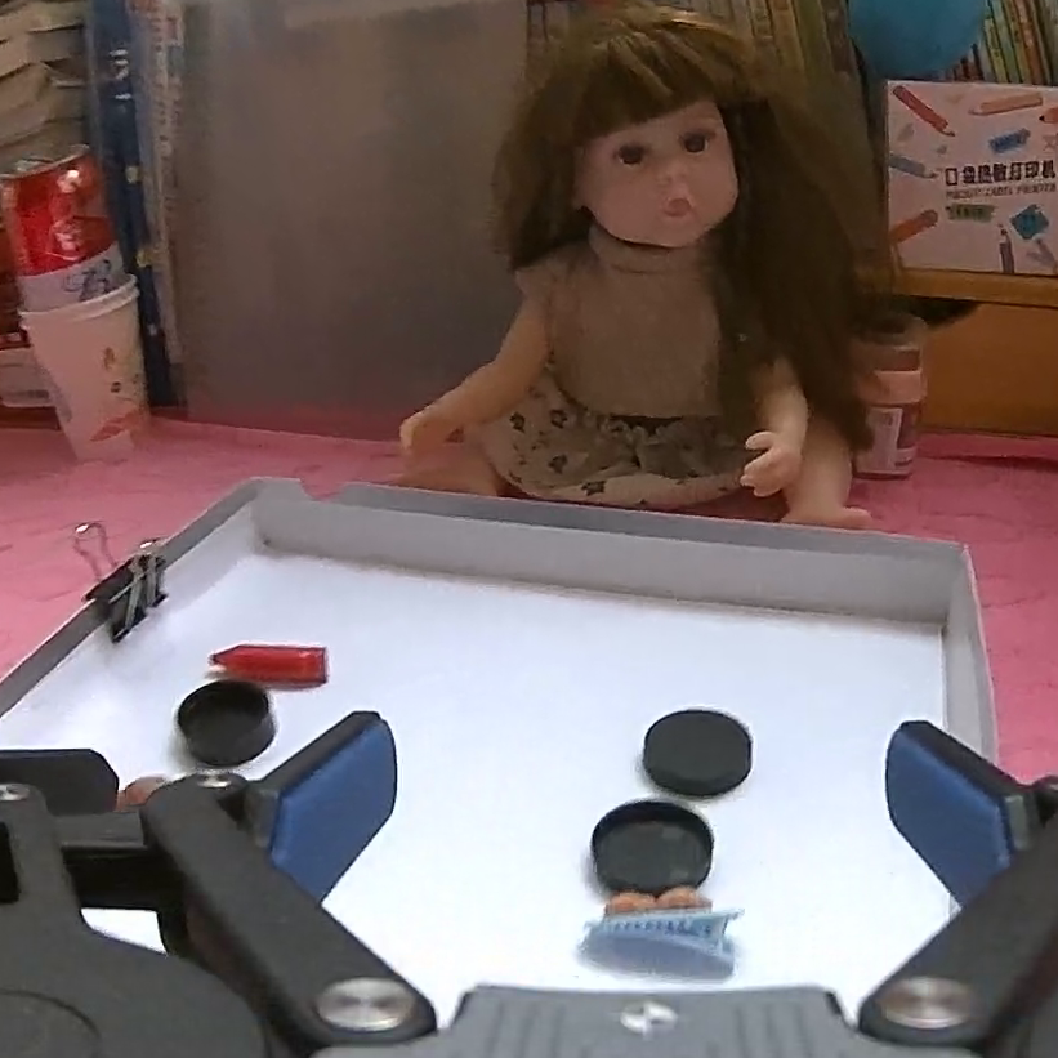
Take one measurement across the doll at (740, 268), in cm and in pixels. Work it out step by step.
Actual size ≈ 18.1 cm
Edges: (499, 243), (889, 284)
Apparent size = √((889 − 499)² + (284 − 243)²) = 392 px
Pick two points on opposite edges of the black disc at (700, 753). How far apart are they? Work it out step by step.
Actual size ≈ 3.3 cm
Edges: (643, 753), (751, 753)
Apparent size = 751 − 643 = 108 px
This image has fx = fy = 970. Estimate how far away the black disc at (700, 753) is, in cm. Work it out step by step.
Distance from the camera = focal length × actual size ÷ apparent size = 970 × 3.3 ÷ 108 = 29.6 cm
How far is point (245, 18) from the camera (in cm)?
48.0
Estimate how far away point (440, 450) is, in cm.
42.5
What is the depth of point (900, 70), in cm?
43.9
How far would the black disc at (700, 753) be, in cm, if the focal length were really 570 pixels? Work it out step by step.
Distance from the camera = focal length × actual size ÷ apparent size = 570 × 3.3 ÷ 108 = 17.4 cm
